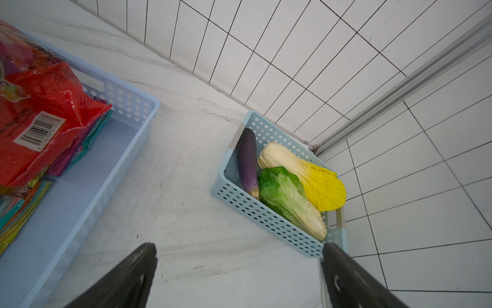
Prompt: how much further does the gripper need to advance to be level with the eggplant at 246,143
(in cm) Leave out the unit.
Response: 30.9

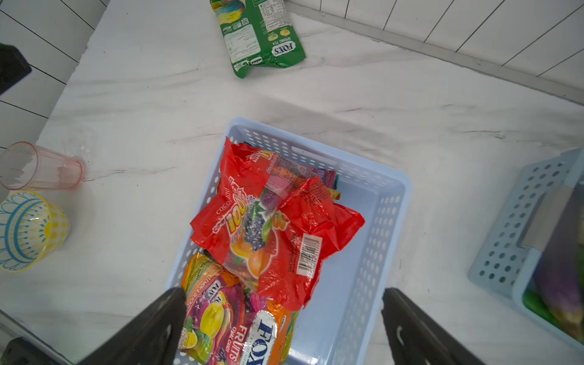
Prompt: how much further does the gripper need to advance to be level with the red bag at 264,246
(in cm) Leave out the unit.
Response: 10.8

